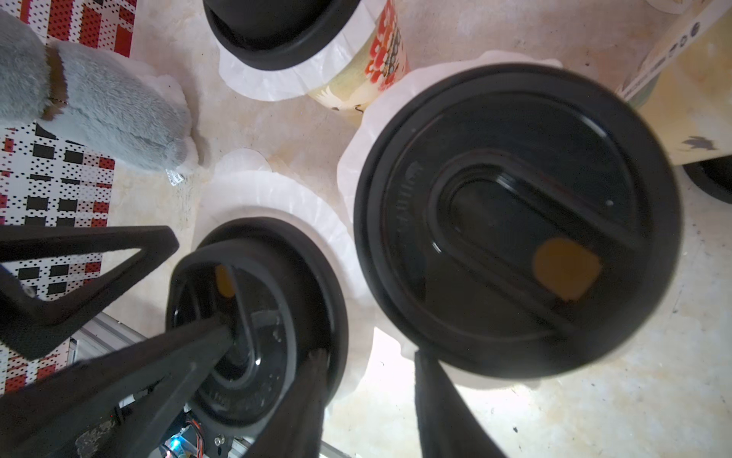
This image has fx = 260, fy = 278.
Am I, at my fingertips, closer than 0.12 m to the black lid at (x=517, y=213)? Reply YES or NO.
YES
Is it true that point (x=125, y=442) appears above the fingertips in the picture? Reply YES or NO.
NO
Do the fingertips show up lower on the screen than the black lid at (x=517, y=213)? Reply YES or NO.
YES
